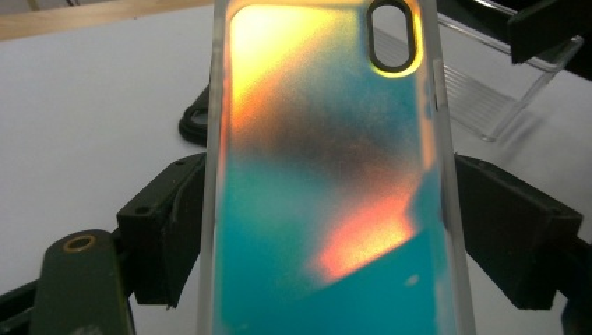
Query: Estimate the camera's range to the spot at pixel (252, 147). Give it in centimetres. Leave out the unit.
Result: 8.3
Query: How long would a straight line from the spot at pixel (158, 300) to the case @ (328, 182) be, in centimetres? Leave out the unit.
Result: 5.1
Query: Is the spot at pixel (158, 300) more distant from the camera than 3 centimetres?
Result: Yes
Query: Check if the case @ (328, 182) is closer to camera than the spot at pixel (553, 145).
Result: Yes
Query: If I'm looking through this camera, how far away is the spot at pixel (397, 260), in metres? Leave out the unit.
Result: 0.078
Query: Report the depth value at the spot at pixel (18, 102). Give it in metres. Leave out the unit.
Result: 0.222
